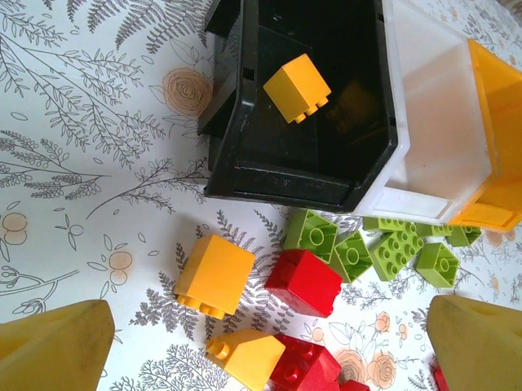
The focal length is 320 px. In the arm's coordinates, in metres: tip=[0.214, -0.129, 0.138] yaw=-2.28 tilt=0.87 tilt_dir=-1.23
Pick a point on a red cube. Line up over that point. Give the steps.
Red cube: pixel (302, 280)
Spot straight below the gripper: (167, 299)
Offset right in the picture ≈ 0.080 m
Offset up in the picture ≈ 0.011 m
Picture right, in the arm's axes = (cos(yaw), sin(yaw)) = (cos(-2.28), sin(-2.28)) = (-0.651, -0.759)
Picture up, in the arm's axes = (-sin(yaw), cos(yaw)) = (0.759, -0.651)
Move = offset right × picture right + offset up × picture up = 0.080 × (-0.651, -0.759) + 0.011 × (0.759, -0.651) = (-0.044, -0.068) m
Goal = tip + move = (0.214, -0.129) + (-0.044, -0.068) = (0.170, -0.197) m
Distance to move = √((-0.044)² + (-0.068)²) = 0.081 m
Already lined up (within 0.02 m)? 0.081 ≥ 0.02, so no
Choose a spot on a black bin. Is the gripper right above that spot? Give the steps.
Black bin: pixel (320, 163)
Spot straight below the gripper: (167, 299)
Offset right in the picture ≈ 0.120 m
Offset up in the picture ≈ 0.110 m
Picture right, in the arm's axes = (cos(yaw), sin(yaw)) = (cos(-2.28), sin(-2.28)) = (-0.651, -0.759)
Picture up, in the arm's axes = (-sin(yaw), cos(yaw)) = (0.759, -0.651)
Move = offset right × picture right + offset up × picture up = 0.120 × (-0.651, -0.759) + 0.110 × (0.759, -0.651) = (0.005, -0.163) m
Goal = tip + move = (0.214, -0.129) + (0.005, -0.163) = (0.219, -0.292) m
Distance to move = √(0.005² + (-0.163)²) = 0.163 m
Lined up (within 0.02 m)? 0.163 ≥ 0.02, so no
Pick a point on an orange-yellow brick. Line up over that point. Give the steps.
Orange-yellow brick: pixel (209, 287)
Spot straight below the gripper: (167, 299)
Offset right in the picture ≈ 0.015 m
Offset up in the picture ≈ 0.007 m
Picture right, in the arm's axes = (cos(yaw), sin(yaw)) = (cos(-2.28), sin(-2.28)) = (-0.651, -0.759)
Picture up, in the arm's axes = (-sin(yaw), cos(yaw)) = (0.759, -0.651)
Move = offset right × picture right + offset up × picture up = 0.015 × (-0.651, -0.759) + 0.007 × (0.759, -0.651) = (-0.004, -0.016) m
Goal = tip + move = (0.214, -0.129) + (-0.004, -0.016) = (0.210, -0.145) m
Distance to move = √((-0.004)² + (-0.016)²) = 0.016 m
Already lined up (within 0.02 m)? 0.016 < 0.02, so yes
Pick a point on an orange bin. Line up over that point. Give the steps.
Orange bin: pixel (493, 208)
Spot straight below the gripper: (167, 299)
Offset right in the picture ≈ 0.318 m
Offset up in the picture ≈ 0.082 m
Picture right, in the arm's axes = (cos(yaw), sin(yaw)) = (cos(-2.28), sin(-2.28)) = (-0.651, -0.759)
Picture up, in the arm's axes = (-sin(yaw), cos(yaw)) = (0.759, -0.651)
Move = offset right × picture right + offset up × picture up = 0.318 × (-0.651, -0.759) + 0.082 × (0.759, -0.651) = (-0.145, -0.295) m
Goal = tip + move = (0.214, -0.129) + (-0.145, -0.295) = (0.069, -0.424) m
Distance to move = √((-0.145)² + (-0.295)²) = 0.329 m
Already lined up (within 0.02 m)? 0.329 ≥ 0.02, so no
